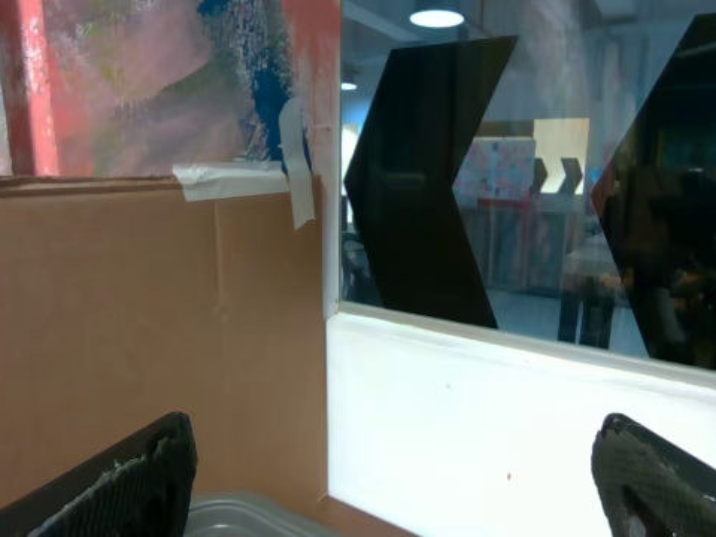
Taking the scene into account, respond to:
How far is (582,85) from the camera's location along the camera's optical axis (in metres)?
0.627

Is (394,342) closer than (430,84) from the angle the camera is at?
No

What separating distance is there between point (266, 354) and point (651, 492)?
0.731m

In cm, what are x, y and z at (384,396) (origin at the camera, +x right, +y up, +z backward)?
(4.7, -22.3, -84.8)

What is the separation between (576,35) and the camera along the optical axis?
2.042 ft

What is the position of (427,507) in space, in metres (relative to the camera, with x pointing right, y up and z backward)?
(0.121, -0.414, -0.828)

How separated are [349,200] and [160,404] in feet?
1.478

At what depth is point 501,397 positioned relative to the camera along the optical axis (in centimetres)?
71.8

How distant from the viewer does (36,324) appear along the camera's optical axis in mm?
500

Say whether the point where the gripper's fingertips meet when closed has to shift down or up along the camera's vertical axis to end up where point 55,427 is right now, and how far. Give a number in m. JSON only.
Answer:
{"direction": "down", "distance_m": 0.133}

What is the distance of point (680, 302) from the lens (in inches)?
23.48

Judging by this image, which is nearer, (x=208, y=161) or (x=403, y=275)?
(x=208, y=161)

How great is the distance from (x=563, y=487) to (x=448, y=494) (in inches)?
7.74

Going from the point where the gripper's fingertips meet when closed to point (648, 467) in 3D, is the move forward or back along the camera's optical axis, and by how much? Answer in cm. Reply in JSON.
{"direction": "back", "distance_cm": 2.2}

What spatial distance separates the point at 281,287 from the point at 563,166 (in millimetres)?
459

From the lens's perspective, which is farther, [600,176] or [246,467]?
[246,467]

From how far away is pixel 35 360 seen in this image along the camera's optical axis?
50.3 cm

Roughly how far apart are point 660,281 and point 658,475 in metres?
0.642

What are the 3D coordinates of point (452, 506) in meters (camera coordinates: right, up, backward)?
(0.159, -0.398, -0.797)

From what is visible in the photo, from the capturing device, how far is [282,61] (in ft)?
2.395

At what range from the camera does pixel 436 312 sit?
0.808 meters

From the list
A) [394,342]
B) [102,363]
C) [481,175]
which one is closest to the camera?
[102,363]

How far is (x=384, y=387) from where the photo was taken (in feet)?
2.772

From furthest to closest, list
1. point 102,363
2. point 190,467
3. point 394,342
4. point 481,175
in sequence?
1. point 394,342
2. point 481,175
3. point 102,363
4. point 190,467

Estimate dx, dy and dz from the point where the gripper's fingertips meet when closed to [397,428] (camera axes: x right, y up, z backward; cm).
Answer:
(6.5, -24.6, -74.6)

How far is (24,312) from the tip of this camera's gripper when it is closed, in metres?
0.514

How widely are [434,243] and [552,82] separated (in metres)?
0.294
